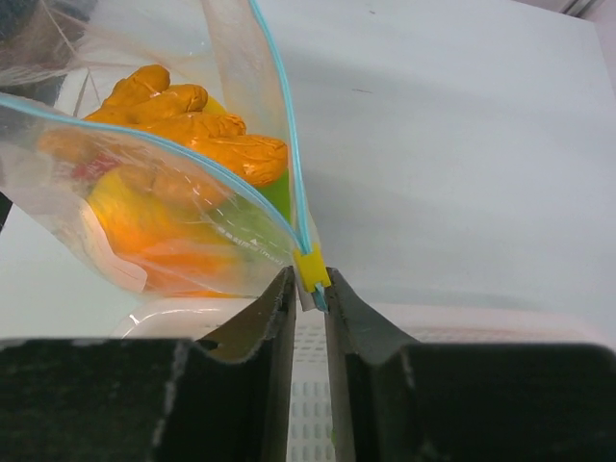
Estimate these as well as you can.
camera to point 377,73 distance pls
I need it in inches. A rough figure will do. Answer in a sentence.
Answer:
Point 377,73 has a depth from the camera of 18 in.
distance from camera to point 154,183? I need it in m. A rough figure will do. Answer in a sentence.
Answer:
From where the picture was taken, point 154,183 is about 0.19 m away.
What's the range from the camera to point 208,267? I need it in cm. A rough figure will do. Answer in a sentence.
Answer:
The z-distance from the camera to point 208,267 is 21 cm.
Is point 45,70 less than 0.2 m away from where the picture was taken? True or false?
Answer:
false
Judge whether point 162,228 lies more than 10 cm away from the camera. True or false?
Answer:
true
